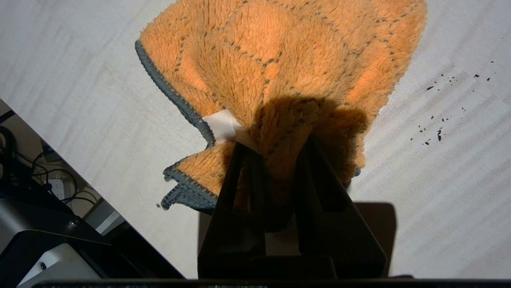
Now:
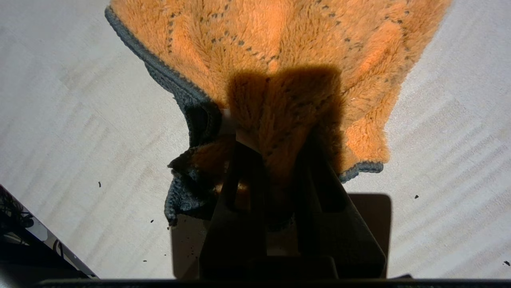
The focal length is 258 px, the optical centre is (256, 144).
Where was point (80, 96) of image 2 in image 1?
[61, 35]
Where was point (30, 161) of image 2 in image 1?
[24, 91]
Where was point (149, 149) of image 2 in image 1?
[111, 70]
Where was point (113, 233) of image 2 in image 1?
[84, 142]
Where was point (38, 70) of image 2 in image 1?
[31, 19]
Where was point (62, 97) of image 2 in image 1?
[48, 38]
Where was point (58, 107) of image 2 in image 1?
[45, 45]
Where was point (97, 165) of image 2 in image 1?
[73, 87]
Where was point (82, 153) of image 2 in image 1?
[62, 79]
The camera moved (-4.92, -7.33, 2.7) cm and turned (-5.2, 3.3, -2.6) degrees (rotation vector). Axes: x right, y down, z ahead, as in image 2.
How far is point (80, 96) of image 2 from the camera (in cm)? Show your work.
Match in image 1: (61, 35)
Lens distortion: small
Corrected for the turn = (61, 35) rotated by (5.2, -3.3, 2.6) degrees = (33, -10)
Parallax in y = -10 - 96 = -106 px
Pixels from centre = -10 - 144 = -154 px
Depth = (focal length × move down - pixels from centre × move ahead) / parallax = (258 × (-7.33) - (-154) × 2.7) / (-106) = (-1891.14 - (-415.8)) / (-106) = -1475.34 / (-106) = 13.9 cm
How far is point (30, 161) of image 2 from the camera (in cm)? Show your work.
Match in image 1: (24, 91)
Lens distortion: small
Corrected for the turn = (24, 91) rotated by (5.2, -3.3, 2.6) degrees = (-8, 50)
Parallax in y = 50 - 161 = -111 px
Pixels from centre = 50 - 144 = -94 px
Depth = (focal length × move down - pixels from centre × move ahead) / parallax = (258 × (-7.33) - (-94) × 2.7) / (-111) = (-1891.14 - (-253.8)) / (-111) = -1637.34 / (-111) = 14.8 cm
